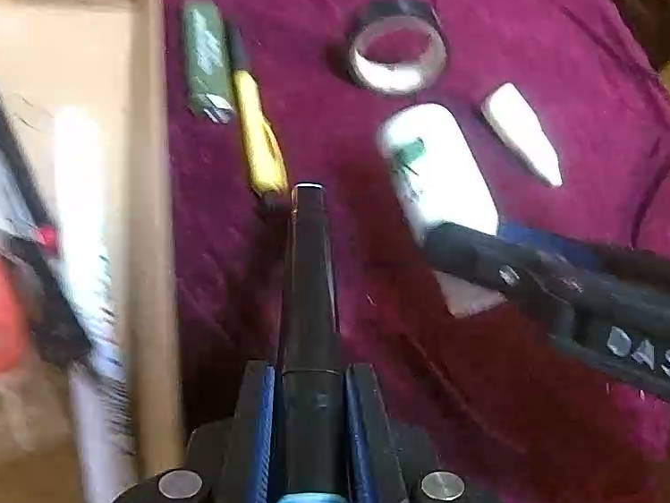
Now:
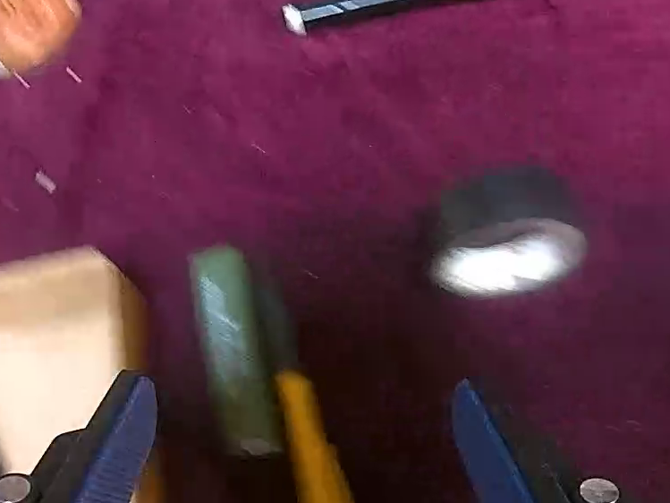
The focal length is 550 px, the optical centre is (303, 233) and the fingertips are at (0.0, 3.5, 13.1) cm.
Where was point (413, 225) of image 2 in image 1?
[328, 41]
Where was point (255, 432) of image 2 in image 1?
[220, 94]
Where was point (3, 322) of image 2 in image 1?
out of view
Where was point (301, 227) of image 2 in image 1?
[258, 18]
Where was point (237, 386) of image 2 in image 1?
[210, 67]
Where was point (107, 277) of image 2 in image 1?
out of view
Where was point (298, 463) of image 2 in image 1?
[245, 122]
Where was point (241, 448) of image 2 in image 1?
[208, 100]
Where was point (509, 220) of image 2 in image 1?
[412, 17]
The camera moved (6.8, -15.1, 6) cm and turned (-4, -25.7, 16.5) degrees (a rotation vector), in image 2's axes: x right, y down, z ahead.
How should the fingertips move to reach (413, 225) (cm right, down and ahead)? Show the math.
In image 1: (328, 41)
Lens distortion: small
Without the rotation = (328, 41) rotated by (4, 25.7, -16.5) degrees = (526, -65)
Shift in y = -65 − 225 = -290 px
Pixels from centre = -65 − 233 = -298 px
Depth = (focal length × move down − pixels from centre × move ahead) ÷ shift = (550 × (-15.1) − (-298) × 6) ÷ (-290) = (-8305 − (-1788)) ÷ (-290) = -6517 ÷ (-290) = 22.5 cm
Right of the camera = (x − centre x) × depth ÷ focal length = (413 − 303) × 22.5 ÷ 550 = 4.5 cm
Down from the camera = (y − centre y) × depth ÷ focal length = (225 − 233) × 22.5 ÷ 550 = -0.3 cm
Offset = (right, down, depth) − fingertips = (4.5, -0.3, 22.5) − (0.0, 3.5, 13.1) = (4.5, -3.8, 9.4) cm
If I closed now, would that point be between the fingertips? no
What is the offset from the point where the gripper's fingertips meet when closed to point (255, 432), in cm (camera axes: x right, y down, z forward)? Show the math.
In image 1: (220, 94)
Lens distortion: small
Without the rotation = (220, 94) rotated by (4, 25.7, -16.5) degrees = (425, 43)
Shift in y = 43 − 432 = -389 px
Pixels from centre = 43 − 233 = -190 px
Depth = (focal length × move down − pixels from centre × move ahead) ÷ shift = (550 × (-15.1) − (-190) × 6) ÷ (-389) = (-8305 − (-1140)) ÷ (-389) = -7165 ÷ (-389) = 18.4 cm
Right of the camera ≈ -1.7 cm
Down from the camera ≈ 7.0 cm
Offset = (right, down, depth) − fingertips = (-1.7, 7.0, 18.4) − (0.0, 3.5, 13.1) = (-1.7, 3.5, 5.3) cm
If I closed now, would that point be between the fingertips? no
